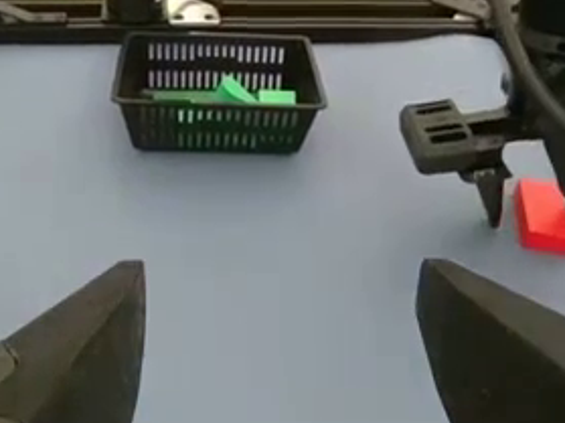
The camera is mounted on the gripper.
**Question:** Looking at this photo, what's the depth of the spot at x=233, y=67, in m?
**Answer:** About 0.536 meters

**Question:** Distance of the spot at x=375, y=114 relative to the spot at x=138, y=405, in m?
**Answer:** About 0.318 meters

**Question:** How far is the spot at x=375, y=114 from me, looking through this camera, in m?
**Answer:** About 0.546 meters

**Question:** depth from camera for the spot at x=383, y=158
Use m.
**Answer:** About 0.501 meters

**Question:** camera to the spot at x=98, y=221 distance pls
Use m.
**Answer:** About 0.417 meters

